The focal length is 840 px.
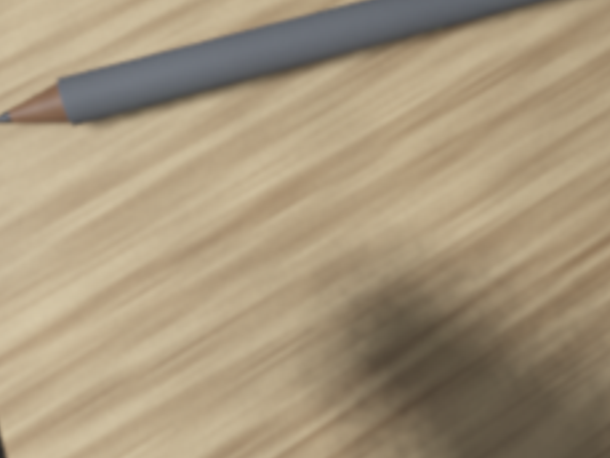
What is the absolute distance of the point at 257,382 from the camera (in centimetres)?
15.2

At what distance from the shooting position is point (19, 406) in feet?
0.489

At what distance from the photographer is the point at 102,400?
0.150 meters

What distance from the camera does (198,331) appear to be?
151 millimetres

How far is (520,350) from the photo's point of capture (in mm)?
155

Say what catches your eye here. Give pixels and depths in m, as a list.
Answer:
- pen (382, 19): 0.147 m

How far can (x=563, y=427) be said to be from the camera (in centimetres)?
15.5

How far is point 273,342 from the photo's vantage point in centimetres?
15.2
